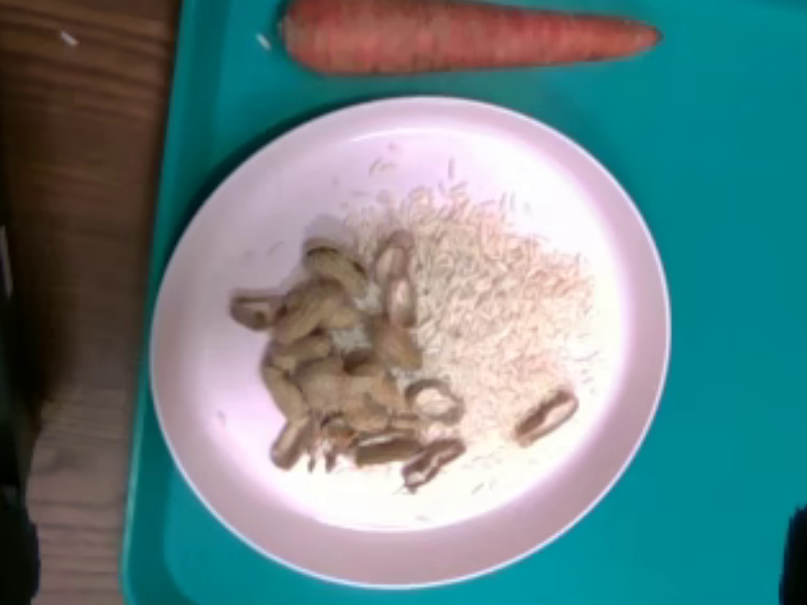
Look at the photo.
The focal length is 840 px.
Query: Kindly provide the distance between the carrot at [354, 29] and the white plate at [344, 531]. [centimetres] No need to be exact. Digits only.
Result: 19
Query: Find the true width of the white plate. [centimetres] No need to be exact. Digits only.
Result: 19
Query: Length of the carrot (longest side) (centimetres)? No need to be exact. Digits only.
Result: 13
Query: For the carrot, is its width over 1 cm? True or false?
Result: true
Query: I'm trying to figure out if the carrot or the white plate is closer to the camera. Which?
Result: carrot
